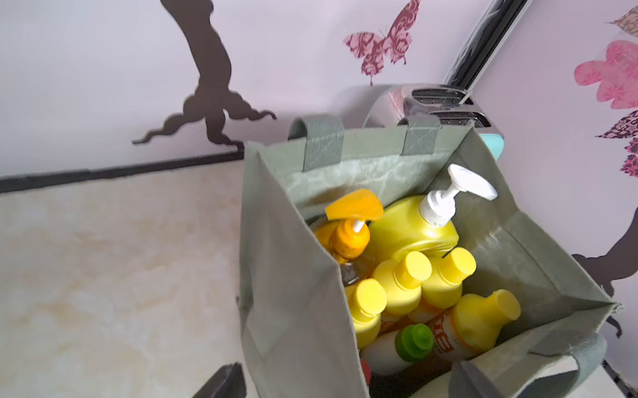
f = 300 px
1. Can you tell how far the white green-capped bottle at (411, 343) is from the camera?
28.2 centimeters
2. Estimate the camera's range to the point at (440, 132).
31.1 centimeters
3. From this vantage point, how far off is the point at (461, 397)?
8.1 centimeters
